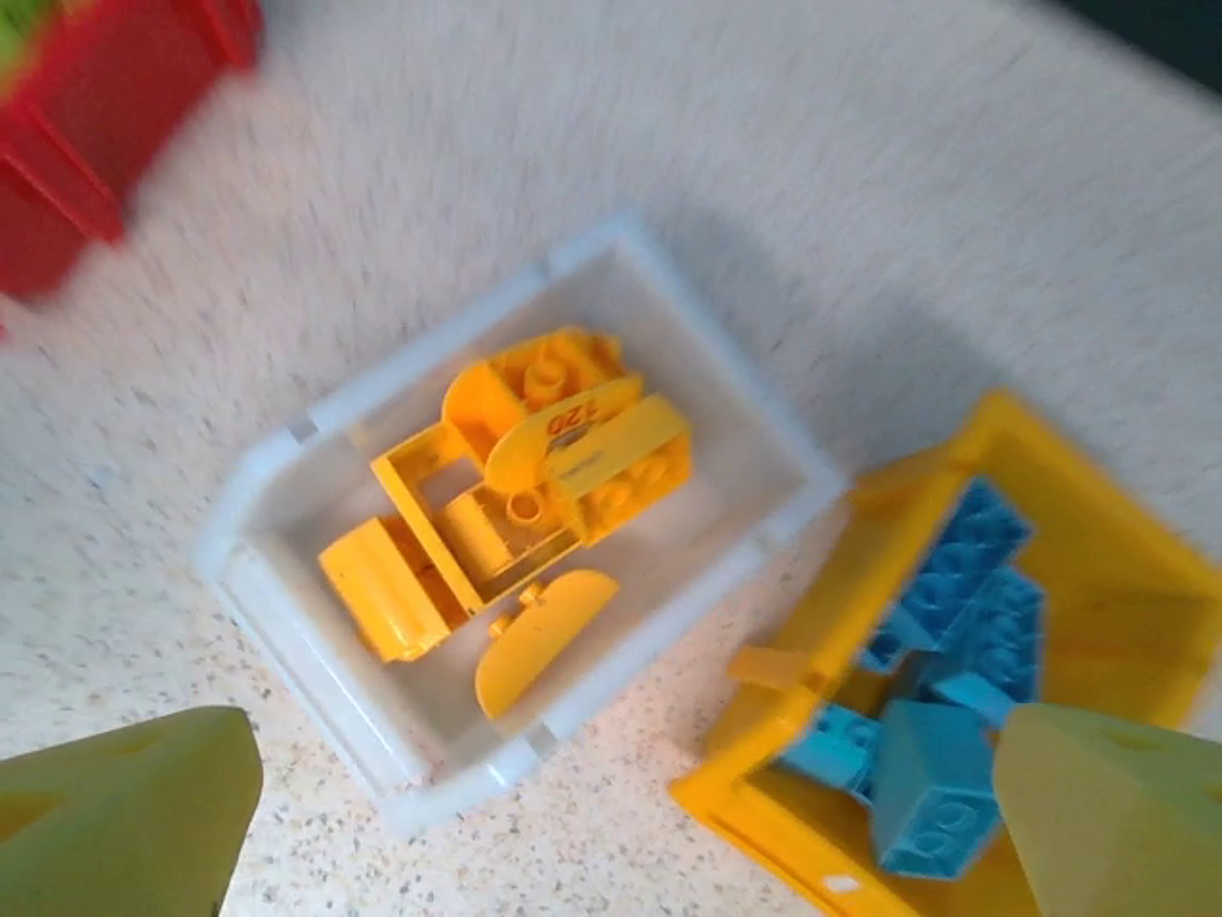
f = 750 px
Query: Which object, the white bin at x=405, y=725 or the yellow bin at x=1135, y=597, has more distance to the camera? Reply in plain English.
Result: The yellow bin, I'd say.
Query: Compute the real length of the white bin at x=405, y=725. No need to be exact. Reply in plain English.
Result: Looks like 18 cm.
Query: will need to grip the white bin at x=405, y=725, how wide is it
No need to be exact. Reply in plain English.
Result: Somewhere near 12 cm.
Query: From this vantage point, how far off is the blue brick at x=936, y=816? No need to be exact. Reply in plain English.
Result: It's roughly 25 cm from the lens.
